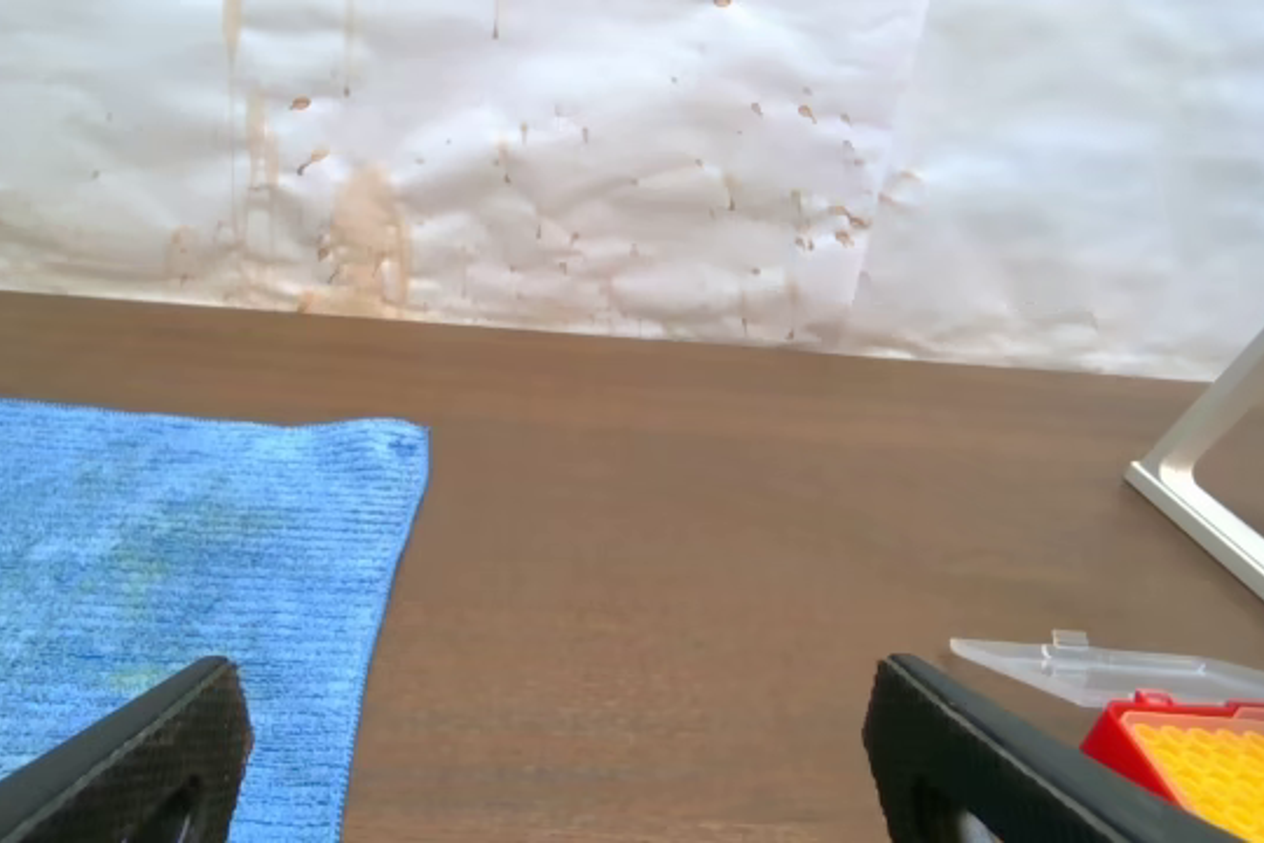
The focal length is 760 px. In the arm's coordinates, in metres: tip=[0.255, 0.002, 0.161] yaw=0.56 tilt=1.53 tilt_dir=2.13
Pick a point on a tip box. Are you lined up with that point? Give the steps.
Tip box: at (1216, 755)
Spot straight below the gripper: below the picture
Error right in the picture ≈ 0.210 m
Error up in the picture ≈ 0.096 m
Picture right, in the arm's axes = (cos(yaw), sin(yaw)) = (cos(0.56), sin(0.56)) = (0.847, 0.531)
Picture up, in the arm's axes = (-sin(yaw), cos(yaw)) = (-0.531, 0.847)
Move = error right × picture right + error up × picture up = 0.210 × (0.847, 0.531) + 0.096 × (-0.531, 0.847) = (0.127, 0.193) m
New position = tip + move = (0.255, 0.002) + (0.127, 0.193) = (0.382, 0.195) m
Length of the move = √(0.127² + 0.193²) = 0.231 m
Lined up (within 0.02 m)? 0.231 ≥ 0.02, so no
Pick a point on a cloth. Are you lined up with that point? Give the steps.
Cloth: at (64, 584)
Spot straight below the gripper: below the picture
Error right in the picture ≈ -0.204 m
Error up in the picture ≈ 0.173 m
Picture right, in the arm's axes = (cos(yaw), sin(yaw)) = (cos(0.56), sin(0.56)) = (0.847, 0.531)
Picture up, in the arm's axes = (-sin(yaw), cos(yaw)) = (-0.531, 0.847)
Move = error right × picture right + error up × picture up = -0.204 × (0.847, 0.531) + 0.173 × (-0.531, 0.847) = (-0.265, 0.038) m
New position = tip + move = (0.255, 0.002) + (-0.265, 0.038) = (-0.010, 0.040) m
Length of the move = √((-0.265)² + 0.038²) = 0.268 m
Lined up (within 0.02 m)? 0.268 ≥ 0.02, so no
